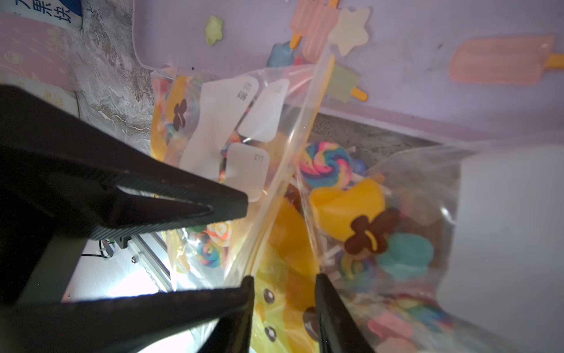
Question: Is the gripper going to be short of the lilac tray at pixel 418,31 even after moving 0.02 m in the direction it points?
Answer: yes

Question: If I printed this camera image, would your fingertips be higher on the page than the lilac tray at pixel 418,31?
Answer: no

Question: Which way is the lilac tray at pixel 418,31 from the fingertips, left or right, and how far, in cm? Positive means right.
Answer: 6.3

